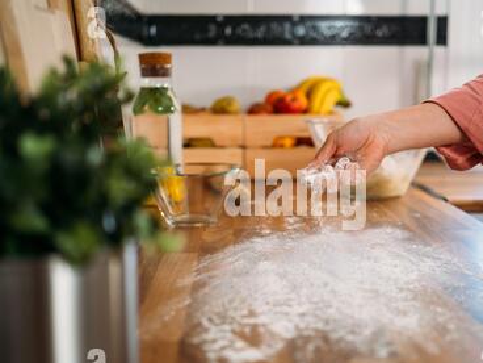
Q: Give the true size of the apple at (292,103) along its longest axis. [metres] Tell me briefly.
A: 0.08 meters or so.
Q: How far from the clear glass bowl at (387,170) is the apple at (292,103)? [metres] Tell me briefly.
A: It's about 0.41 meters.
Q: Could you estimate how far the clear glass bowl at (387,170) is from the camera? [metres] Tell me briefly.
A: 2.23 meters.
